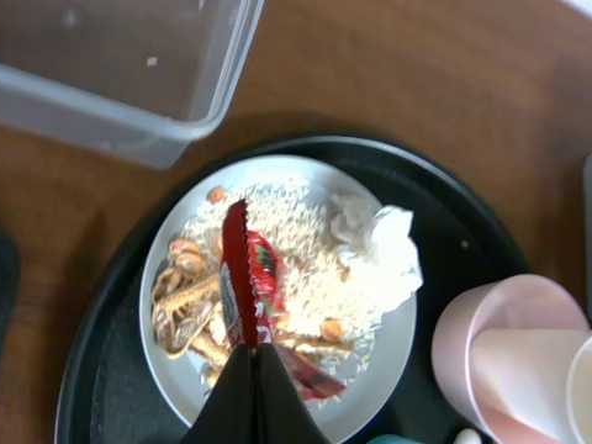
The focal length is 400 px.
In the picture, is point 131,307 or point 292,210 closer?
point 131,307

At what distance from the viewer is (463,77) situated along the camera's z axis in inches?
14.92

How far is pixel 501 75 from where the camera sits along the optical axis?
0.40m

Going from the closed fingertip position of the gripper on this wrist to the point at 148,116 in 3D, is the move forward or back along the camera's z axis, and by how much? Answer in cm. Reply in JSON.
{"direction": "forward", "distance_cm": 6.3}

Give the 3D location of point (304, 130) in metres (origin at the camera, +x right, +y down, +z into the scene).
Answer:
(0.005, -0.069, 0.303)

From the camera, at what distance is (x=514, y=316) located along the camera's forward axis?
0.32 meters

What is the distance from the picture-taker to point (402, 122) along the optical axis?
34.1 centimetres

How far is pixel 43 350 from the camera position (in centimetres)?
21.0

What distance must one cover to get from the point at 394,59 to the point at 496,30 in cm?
13.5

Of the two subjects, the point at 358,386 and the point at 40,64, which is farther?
the point at 358,386

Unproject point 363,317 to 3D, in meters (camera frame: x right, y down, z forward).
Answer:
(0.047, 0.068, 0.289)

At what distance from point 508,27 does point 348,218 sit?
29.0 cm

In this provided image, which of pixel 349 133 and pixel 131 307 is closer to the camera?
pixel 131 307

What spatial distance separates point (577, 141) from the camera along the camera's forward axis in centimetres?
43.0

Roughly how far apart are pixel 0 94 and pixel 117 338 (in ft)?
0.47

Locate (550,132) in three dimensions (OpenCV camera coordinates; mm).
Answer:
(249, -88, 416)

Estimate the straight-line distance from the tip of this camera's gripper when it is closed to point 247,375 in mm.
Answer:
20

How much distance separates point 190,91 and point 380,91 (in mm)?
158

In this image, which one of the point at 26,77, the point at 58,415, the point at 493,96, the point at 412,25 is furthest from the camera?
the point at 493,96

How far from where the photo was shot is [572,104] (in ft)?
1.43

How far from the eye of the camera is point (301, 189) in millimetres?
284

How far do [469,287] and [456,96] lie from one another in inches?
6.65

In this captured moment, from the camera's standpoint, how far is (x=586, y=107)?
44.4 centimetres

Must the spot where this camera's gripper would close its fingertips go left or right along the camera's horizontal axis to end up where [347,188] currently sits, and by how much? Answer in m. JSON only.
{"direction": "right", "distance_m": 0.045}

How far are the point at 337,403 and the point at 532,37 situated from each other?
1.330 feet

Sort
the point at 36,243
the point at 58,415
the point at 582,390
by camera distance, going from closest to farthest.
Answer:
the point at 58,415 < the point at 36,243 < the point at 582,390

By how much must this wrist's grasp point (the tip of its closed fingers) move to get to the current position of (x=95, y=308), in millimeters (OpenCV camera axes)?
(-99, 13, 113)
